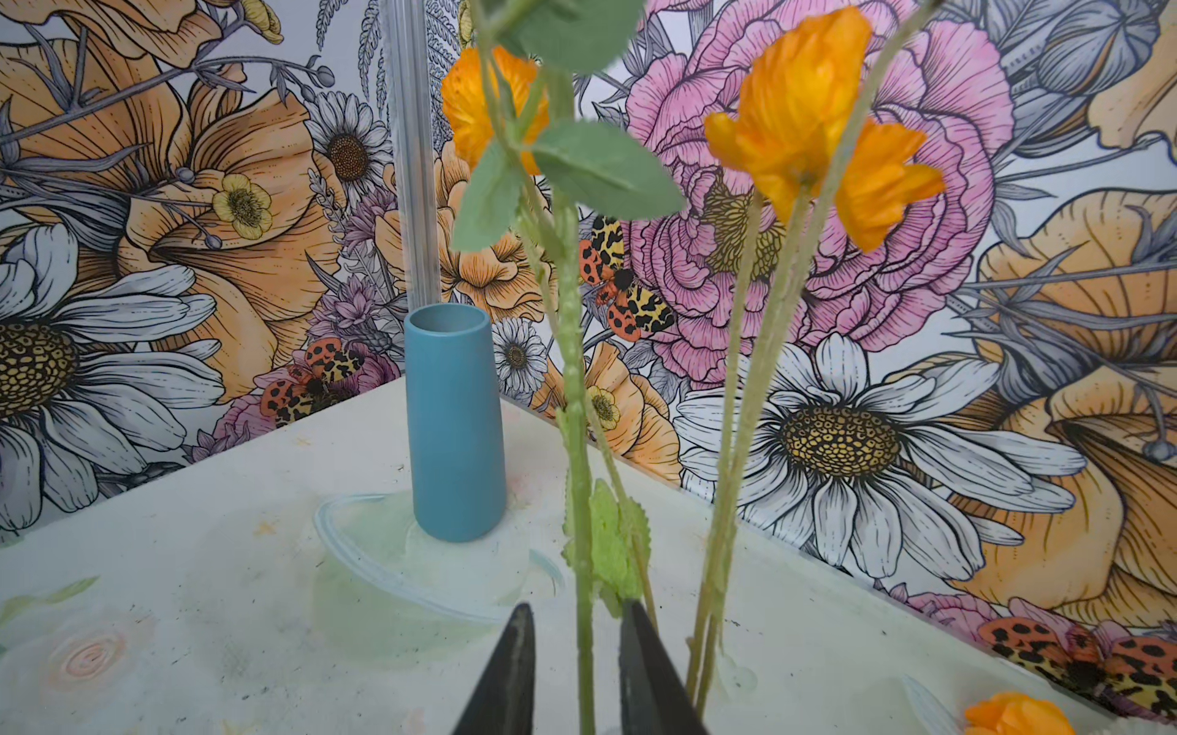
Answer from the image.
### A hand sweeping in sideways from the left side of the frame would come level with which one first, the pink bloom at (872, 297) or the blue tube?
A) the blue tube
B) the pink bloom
A)

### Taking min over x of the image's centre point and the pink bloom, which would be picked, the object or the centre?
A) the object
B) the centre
B)

